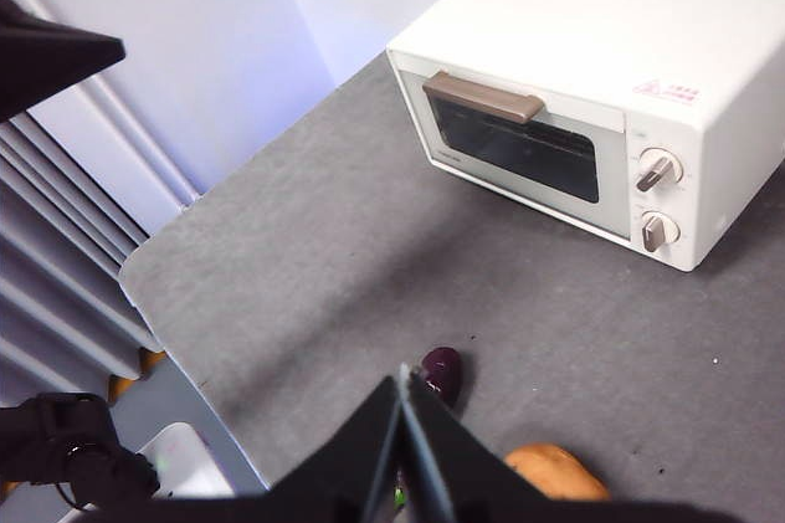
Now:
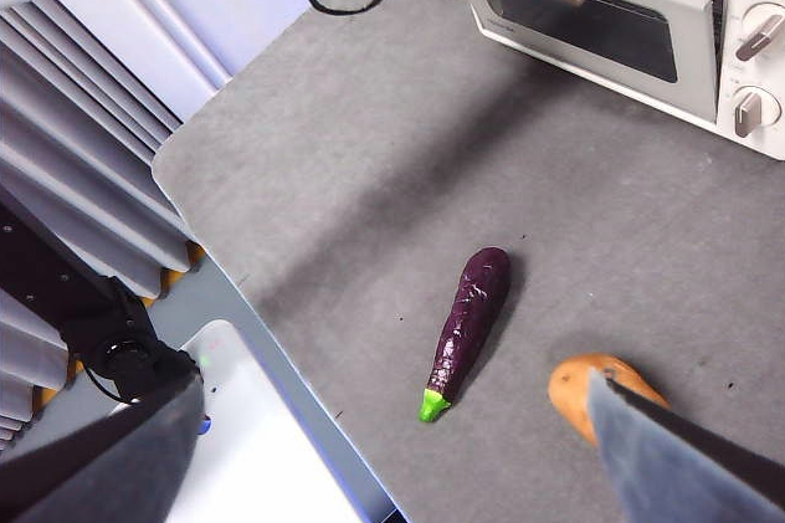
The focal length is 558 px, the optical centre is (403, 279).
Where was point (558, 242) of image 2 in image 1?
[503, 343]
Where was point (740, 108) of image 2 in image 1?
[646, 229]
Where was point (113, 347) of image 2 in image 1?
[74, 448]
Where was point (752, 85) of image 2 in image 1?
[653, 210]
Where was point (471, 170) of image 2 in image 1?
[424, 278]
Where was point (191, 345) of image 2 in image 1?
[150, 448]
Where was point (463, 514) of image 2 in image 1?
out of view
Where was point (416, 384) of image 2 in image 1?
hidden
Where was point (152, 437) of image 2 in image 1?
on the gripper
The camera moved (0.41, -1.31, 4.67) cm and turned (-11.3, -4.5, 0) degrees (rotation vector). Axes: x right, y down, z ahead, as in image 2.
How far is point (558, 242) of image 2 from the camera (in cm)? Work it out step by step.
Match in image 1: (503, 343)
Lens distortion: small
Corrected for the turn = (503, 343) rotated by (11.3, 4.5, 0) degrees = (549, 233)
Parallax in x = 549 - 558 = -9 px, too small to triangulate
Depth ≈ 52.4 cm
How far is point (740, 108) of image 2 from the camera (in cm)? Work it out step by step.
Match in image 1: (646, 229)
Lens distortion: small
Corrected for the turn = (646, 229) rotated by (11.3, 4.5, 0) degrees = (711, 110)
Parallax in x = 711 - 740 = -29 px
Pixels from centre = 711 - 403 = 308 px
Depth = (focal length * move right - pixels from centre * move ahead) / parallax = (558 * 0.41 - 308 * 4.67) / (-29) = (228.78 - 1438.36) / (-29) = -1209.58 / (-29) = 41.7 cm
